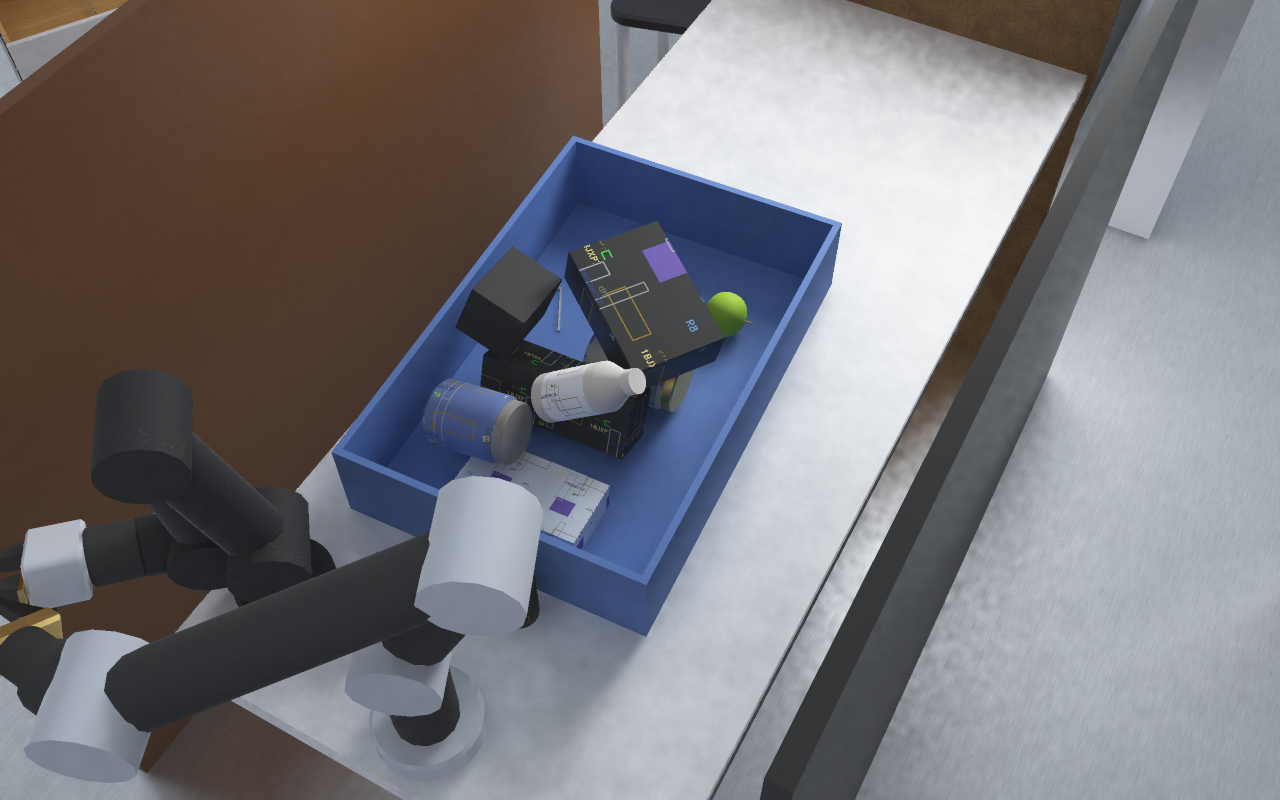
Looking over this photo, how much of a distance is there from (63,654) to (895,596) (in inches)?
28.32

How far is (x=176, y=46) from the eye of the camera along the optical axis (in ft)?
5.005

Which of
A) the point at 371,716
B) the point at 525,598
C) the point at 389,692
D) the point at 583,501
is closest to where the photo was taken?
the point at 525,598

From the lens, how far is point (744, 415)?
5.010ft

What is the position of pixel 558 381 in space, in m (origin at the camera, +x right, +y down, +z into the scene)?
(-0.095, -0.022, 1.484)

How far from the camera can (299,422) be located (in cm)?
210.1

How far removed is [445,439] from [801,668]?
0.961m

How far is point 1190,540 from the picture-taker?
236.4 cm

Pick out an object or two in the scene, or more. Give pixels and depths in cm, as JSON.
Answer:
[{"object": "bottle", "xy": [584, 390], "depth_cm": 145.4}, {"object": "box", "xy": [643, 304], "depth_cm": 154.1}]

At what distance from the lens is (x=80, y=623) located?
1790 mm

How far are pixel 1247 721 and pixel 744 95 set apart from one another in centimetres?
134.3

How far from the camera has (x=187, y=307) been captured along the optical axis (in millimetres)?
1732

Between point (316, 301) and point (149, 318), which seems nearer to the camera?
point (149, 318)

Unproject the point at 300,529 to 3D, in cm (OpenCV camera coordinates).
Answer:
(-37.0, 14.1, 139.0)

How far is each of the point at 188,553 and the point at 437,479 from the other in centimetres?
32.4

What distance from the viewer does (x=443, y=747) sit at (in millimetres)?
1335

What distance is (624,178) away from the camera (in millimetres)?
1793

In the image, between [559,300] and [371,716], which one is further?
[559,300]
